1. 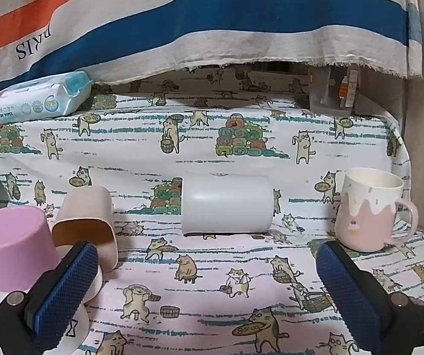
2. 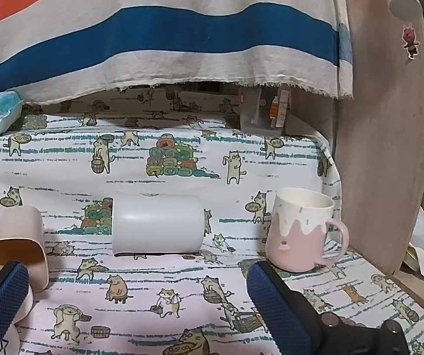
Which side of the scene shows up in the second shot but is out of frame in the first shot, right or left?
Right

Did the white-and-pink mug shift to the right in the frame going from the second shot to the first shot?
Yes

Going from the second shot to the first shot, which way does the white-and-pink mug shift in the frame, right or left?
Right

